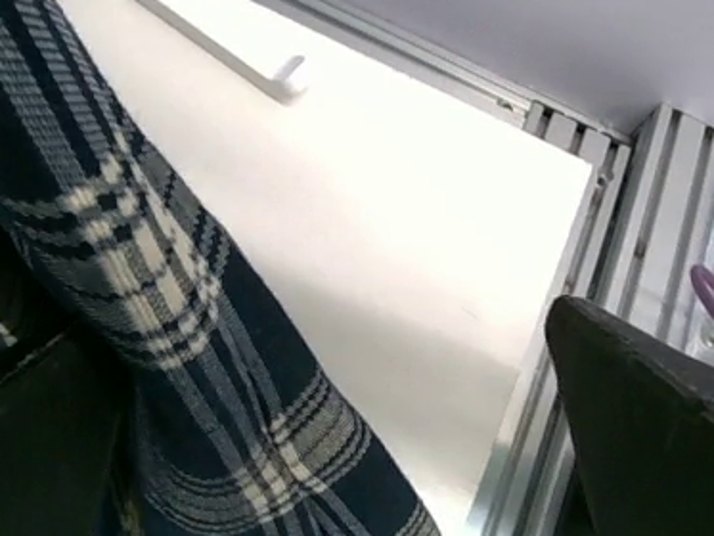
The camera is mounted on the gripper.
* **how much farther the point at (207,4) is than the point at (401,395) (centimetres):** 8.4
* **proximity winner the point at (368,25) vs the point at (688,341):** point at (688,341)
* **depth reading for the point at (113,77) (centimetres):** 51.5
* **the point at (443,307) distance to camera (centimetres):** 49.5
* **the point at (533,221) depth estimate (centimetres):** 53.6
